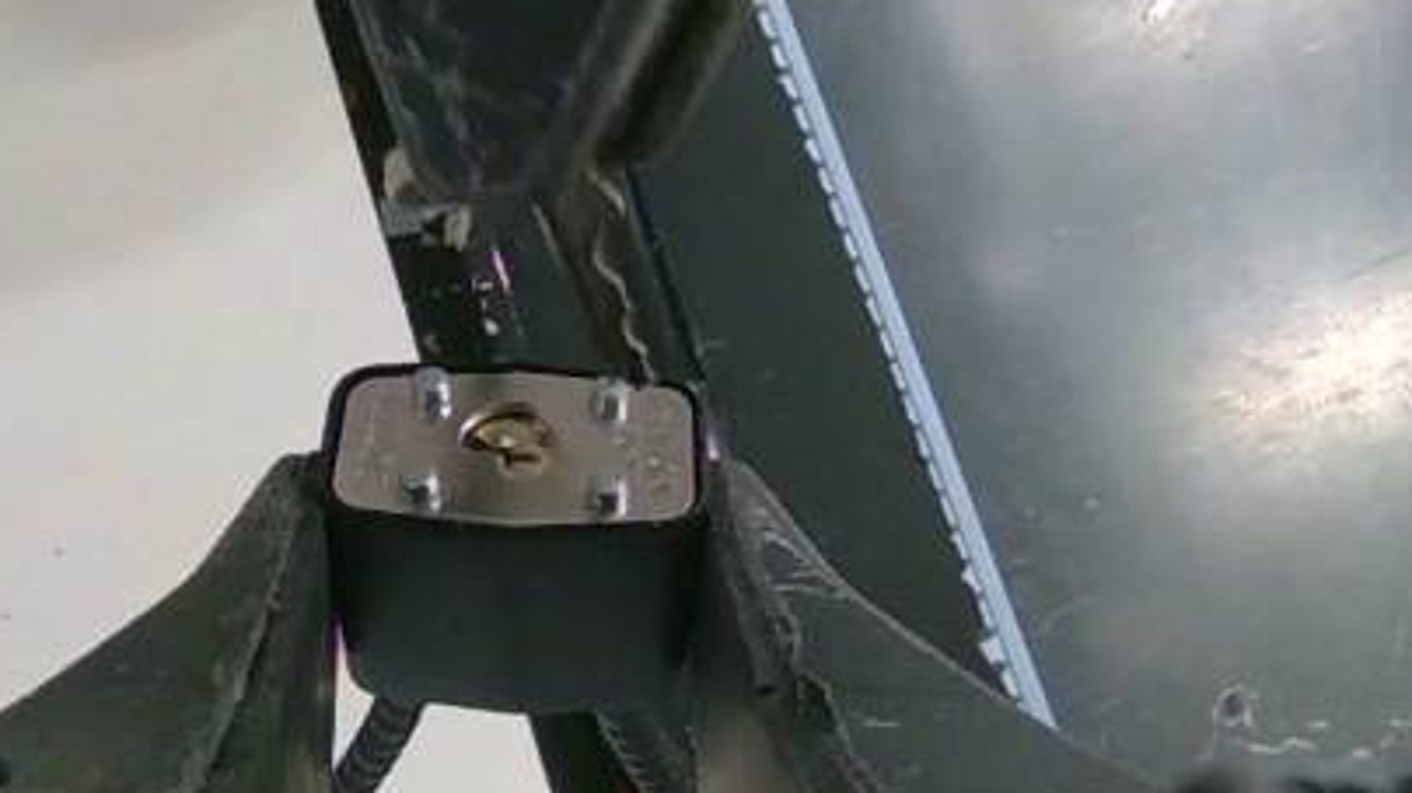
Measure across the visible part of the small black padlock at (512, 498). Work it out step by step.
Actual span ≈ 3.3 cm
Edge pixels: (512, 368), (512, 710)
Span in pixels = 710 - 368 = 342 px
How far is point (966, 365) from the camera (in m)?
0.48
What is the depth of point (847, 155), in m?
0.49
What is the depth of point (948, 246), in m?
0.49
